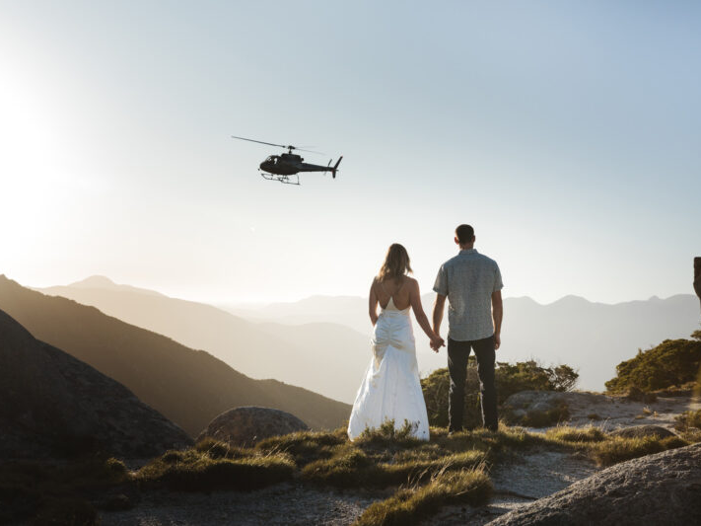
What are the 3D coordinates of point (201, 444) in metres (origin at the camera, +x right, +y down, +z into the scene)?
(-2.22, 2.72, 6.65)

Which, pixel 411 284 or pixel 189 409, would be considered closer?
pixel 411 284

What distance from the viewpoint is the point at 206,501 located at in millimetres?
4831

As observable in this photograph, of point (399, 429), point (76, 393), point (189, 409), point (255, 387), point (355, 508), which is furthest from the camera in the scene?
point (255, 387)

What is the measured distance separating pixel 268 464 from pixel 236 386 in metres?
59.9

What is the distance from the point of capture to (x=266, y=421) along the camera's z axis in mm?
10841

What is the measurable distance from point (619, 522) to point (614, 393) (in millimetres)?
15501

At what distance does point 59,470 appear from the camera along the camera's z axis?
5.95 m

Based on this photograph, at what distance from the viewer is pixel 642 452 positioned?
5875 millimetres

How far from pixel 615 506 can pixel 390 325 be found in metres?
5.31

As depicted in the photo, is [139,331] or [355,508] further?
[139,331]

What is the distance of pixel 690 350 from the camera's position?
641 inches

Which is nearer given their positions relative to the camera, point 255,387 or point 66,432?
point 66,432

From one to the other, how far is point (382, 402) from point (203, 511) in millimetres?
3651

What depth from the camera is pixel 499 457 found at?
19.9 ft

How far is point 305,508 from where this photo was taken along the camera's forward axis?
4597mm

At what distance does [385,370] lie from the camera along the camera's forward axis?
762 cm

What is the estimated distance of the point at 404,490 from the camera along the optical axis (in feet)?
13.7

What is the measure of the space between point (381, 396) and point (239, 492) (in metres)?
3.08

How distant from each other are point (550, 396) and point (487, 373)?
25.0ft

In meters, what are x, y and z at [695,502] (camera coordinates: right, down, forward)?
(1.91, 1.33, 2.35)

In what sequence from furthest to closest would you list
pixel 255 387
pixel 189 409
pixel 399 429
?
1. pixel 255 387
2. pixel 189 409
3. pixel 399 429

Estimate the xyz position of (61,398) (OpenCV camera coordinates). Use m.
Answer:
(-5.34, 2.51, 8.33)
